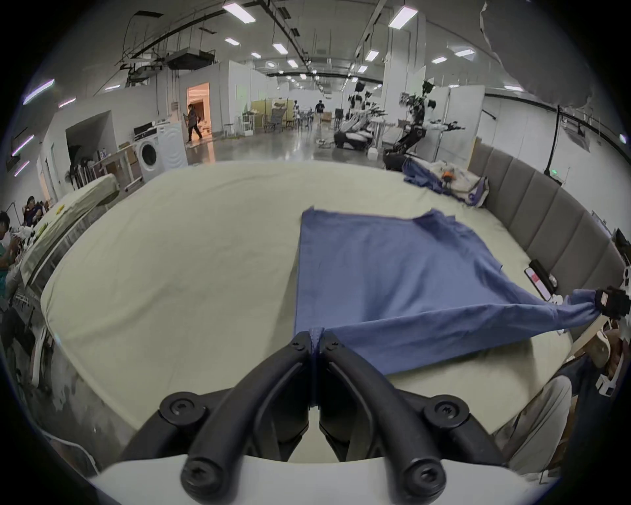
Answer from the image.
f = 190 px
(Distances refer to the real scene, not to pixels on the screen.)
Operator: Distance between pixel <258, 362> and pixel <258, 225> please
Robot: 12.7 in
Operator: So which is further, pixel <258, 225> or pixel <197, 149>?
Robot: Pixel <197, 149>
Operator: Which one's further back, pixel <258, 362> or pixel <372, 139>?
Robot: Pixel <372, 139>
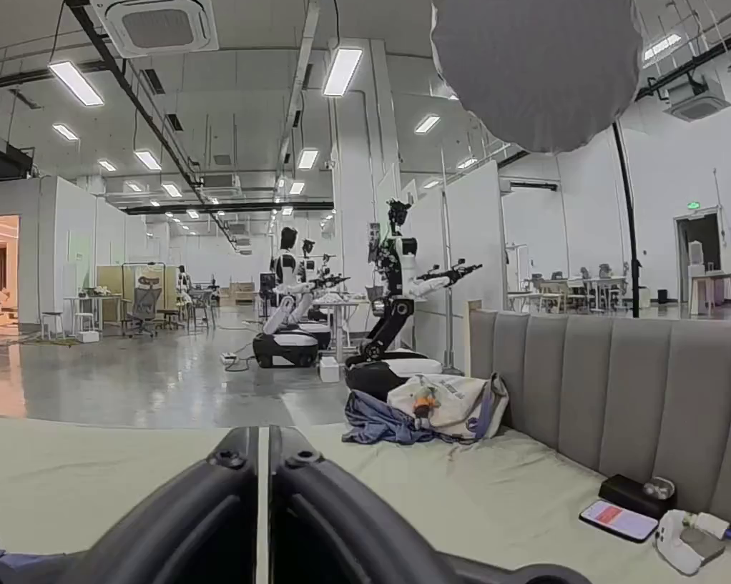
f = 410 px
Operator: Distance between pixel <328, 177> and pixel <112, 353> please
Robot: 209.0 in
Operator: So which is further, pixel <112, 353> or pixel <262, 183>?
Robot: Pixel <262, 183>
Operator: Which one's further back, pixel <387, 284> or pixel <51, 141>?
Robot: Pixel <51, 141>
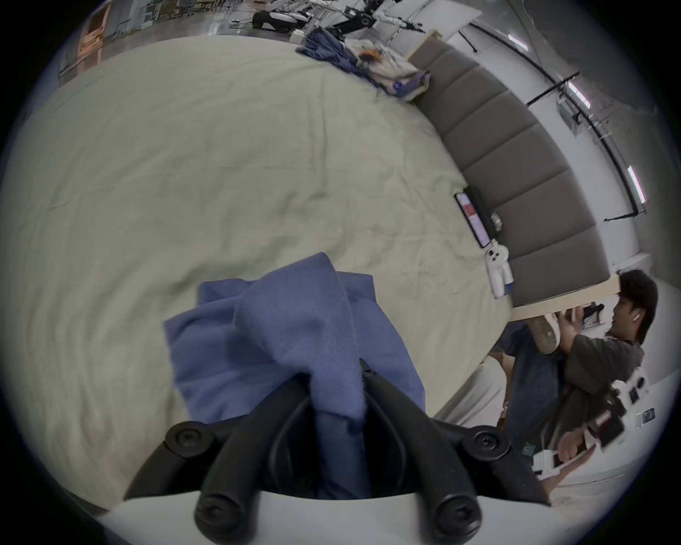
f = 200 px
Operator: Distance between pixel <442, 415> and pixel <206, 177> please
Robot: 18.8 in
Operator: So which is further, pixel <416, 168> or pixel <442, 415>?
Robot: Pixel <416, 168>
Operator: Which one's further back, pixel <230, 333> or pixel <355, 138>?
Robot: Pixel <355, 138>
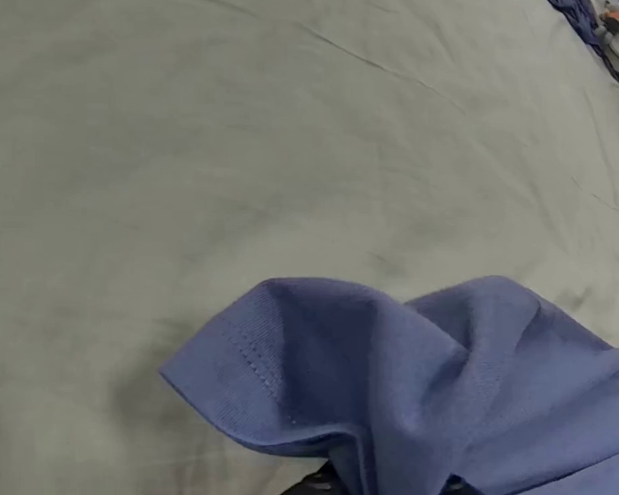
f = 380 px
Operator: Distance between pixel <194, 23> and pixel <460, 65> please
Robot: 7.9 in
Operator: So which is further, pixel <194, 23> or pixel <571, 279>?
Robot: Pixel <571, 279>
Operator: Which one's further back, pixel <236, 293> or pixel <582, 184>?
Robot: Pixel <582, 184>
